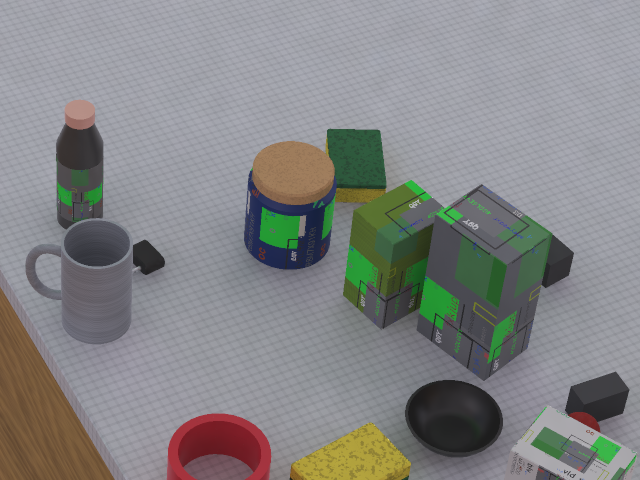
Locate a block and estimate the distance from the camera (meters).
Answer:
(599, 397), 2.027 meters

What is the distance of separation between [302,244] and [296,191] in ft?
0.22

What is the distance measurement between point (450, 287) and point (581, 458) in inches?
11.70

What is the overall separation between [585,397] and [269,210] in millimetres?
364

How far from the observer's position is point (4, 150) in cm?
226.0

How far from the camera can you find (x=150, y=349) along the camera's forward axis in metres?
2.07

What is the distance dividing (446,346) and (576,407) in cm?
14.6

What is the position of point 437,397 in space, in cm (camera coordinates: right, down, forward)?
(11.3, 15.2, 203.9)

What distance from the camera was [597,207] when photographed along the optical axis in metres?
2.27

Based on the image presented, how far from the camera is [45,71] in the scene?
2.36 meters

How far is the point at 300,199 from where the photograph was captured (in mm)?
2094

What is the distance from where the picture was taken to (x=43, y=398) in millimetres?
2915

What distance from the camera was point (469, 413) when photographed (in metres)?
2.04

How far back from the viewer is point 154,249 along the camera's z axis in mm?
2151

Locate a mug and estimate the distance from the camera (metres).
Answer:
(91, 279), 2.008 metres

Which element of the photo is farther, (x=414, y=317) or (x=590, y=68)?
(x=590, y=68)

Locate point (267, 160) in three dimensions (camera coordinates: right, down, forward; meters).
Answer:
(-0.053, -0.080, 2.123)

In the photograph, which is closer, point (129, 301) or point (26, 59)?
point (129, 301)
